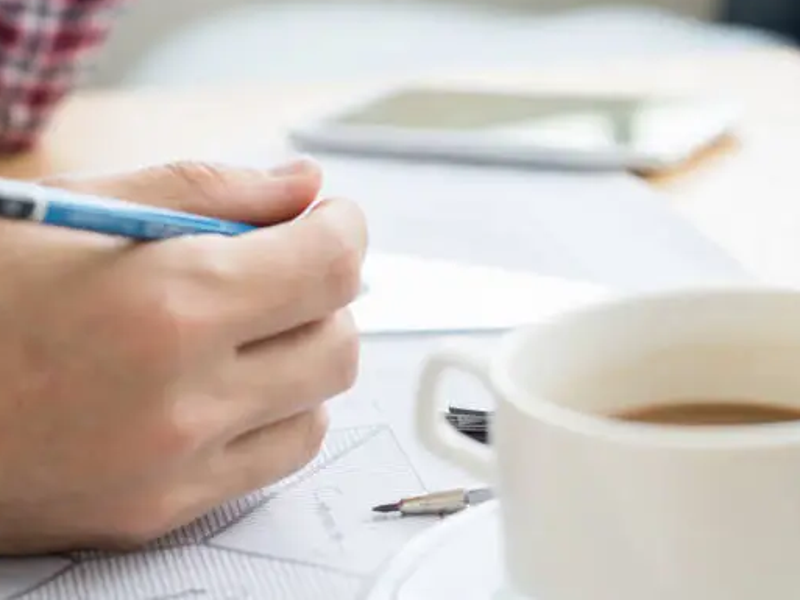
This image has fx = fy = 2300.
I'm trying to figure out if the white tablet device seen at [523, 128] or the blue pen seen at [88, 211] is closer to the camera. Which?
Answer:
The blue pen.
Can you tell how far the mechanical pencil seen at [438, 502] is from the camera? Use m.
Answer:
0.631 m.
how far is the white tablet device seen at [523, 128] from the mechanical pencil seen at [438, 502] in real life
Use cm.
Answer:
47.2 cm.
